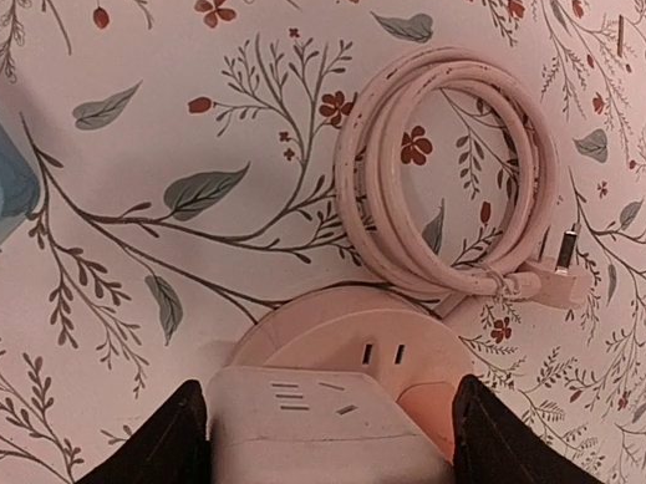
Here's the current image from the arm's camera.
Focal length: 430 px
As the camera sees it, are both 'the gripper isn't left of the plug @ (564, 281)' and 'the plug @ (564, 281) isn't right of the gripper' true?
no
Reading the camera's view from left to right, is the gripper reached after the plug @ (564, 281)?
no
